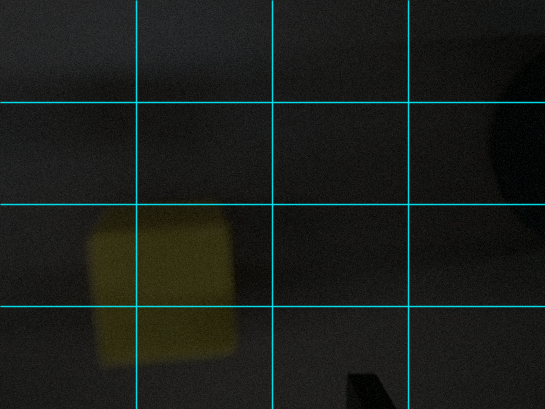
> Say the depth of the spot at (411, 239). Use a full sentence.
From where the picture was taken, the spot at (411, 239) is about 28 cm away.
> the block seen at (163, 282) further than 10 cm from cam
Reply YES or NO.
YES
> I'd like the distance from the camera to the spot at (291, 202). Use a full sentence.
The camera is separated from the spot at (291, 202) by 26 cm.
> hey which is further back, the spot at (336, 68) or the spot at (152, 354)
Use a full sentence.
Looking at the spot at (336, 68) and the spot at (152, 354), the one further back is the spot at (336, 68).
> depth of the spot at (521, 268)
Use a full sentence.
The distance from the camera to the spot at (521, 268) is 29 cm.
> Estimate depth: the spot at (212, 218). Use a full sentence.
The distance from the camera to the spot at (212, 218) comes out to 22 cm.
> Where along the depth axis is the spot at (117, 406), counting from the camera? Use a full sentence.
From the lens, the spot at (117, 406) is about 27 cm away.
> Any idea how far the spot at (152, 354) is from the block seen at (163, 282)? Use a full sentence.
The estimated distance from the block seen at (163, 282) to the spot at (152, 354) is 3 cm.
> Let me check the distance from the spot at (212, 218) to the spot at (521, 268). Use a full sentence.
A string stretched from the spot at (212, 218) to the spot at (521, 268) would measure 15 cm.
